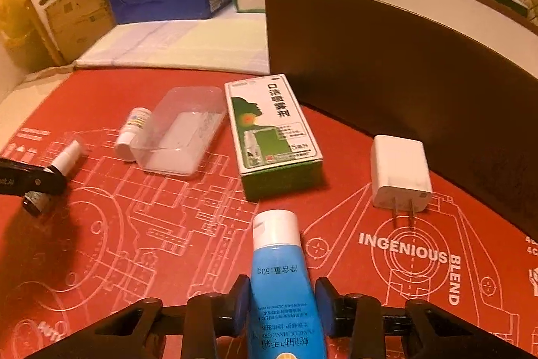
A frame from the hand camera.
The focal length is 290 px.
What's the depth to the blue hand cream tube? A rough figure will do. Roughly 13 centimetres.
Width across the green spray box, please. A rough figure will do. It's about 5 centimetres across.
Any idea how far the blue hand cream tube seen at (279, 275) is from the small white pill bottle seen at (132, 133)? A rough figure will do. Best guess: 18 centimetres.
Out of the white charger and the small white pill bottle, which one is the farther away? Probably the small white pill bottle.
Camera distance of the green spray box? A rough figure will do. I'd estimate 20 centimetres.
